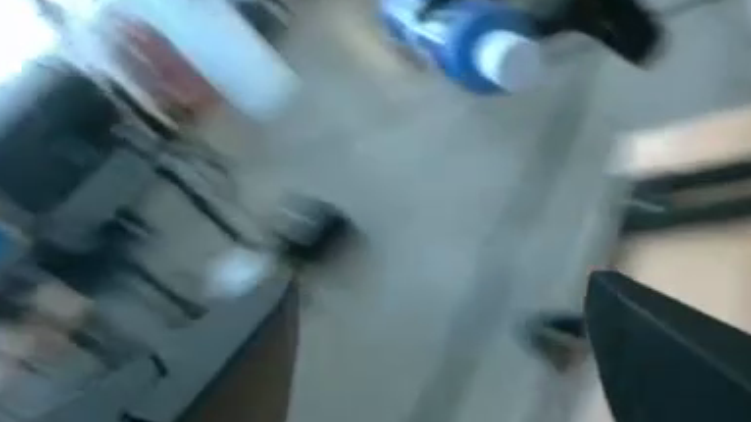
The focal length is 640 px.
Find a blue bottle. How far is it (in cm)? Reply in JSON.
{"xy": [471, 40], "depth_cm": 35.4}
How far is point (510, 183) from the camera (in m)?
2.73
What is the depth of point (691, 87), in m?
2.37
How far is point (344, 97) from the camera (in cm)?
526.3
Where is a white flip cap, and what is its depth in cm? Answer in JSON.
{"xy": [510, 61], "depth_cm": 33.6}
